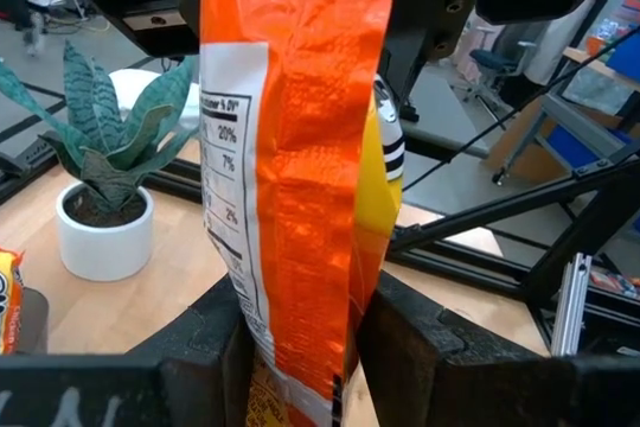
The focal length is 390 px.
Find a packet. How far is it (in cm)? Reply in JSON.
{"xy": [302, 208], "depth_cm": 5.9}
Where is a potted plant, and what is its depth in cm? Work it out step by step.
Position in the image: (109, 202)
Edge pixels: (82, 56), (94, 280)
Size in the image = √((94 - 82)² + (280 - 56)²) = 224 px
True size ≈ 23.0 cm
Depth = focal length · true size / size in the image = 390 · 23.0 / 224 = 40.0 cm
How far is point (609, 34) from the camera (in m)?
2.268
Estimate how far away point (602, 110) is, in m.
2.937
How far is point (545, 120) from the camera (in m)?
2.735
